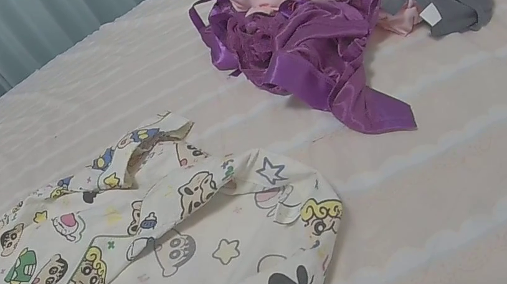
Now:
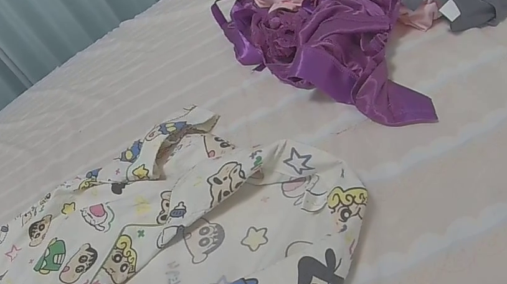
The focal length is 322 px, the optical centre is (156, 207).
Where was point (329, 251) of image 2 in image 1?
[300, 268]
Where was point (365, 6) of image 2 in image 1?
[344, 10]
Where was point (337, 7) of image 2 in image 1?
[314, 12]
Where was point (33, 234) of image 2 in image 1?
[5, 243]
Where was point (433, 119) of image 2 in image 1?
[412, 126]
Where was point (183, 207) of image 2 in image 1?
[154, 218]
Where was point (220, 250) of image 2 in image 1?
[190, 263]
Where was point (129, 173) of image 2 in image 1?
[101, 181]
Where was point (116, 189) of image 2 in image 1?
[87, 198]
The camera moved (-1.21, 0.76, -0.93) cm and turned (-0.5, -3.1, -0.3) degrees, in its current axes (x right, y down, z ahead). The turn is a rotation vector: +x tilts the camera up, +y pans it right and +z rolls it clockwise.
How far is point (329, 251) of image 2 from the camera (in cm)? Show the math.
Same point in image 1: (300, 268)
Lens distortion: too large to triangulate
Estimated depth ≈ 18.5 cm
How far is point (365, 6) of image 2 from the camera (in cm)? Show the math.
Same point in image 1: (344, 10)
Lens distortion: too large to triangulate
Estimated depth ≈ 28.5 cm
